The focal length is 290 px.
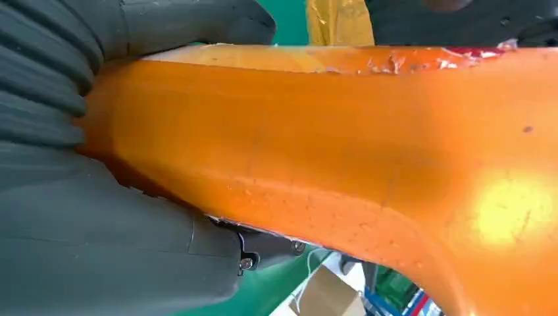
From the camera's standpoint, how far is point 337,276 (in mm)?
785

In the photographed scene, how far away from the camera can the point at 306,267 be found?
730 mm

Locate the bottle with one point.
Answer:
(329, 145)
